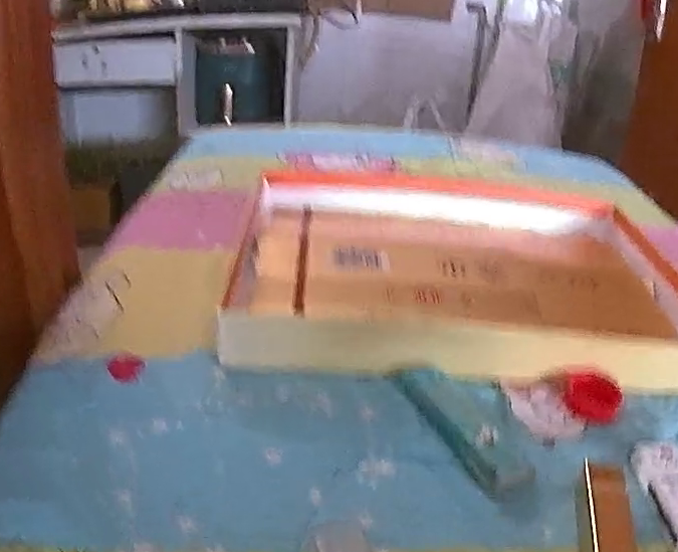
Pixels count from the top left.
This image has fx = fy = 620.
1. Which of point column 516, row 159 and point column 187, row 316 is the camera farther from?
Point column 516, row 159
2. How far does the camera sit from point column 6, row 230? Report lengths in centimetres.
~31 cm
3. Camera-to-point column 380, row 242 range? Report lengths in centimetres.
~44 cm
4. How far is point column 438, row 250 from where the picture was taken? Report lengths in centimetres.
~43 cm
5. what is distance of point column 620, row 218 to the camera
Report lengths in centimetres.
~49 cm
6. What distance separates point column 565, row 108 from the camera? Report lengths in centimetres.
~158 cm
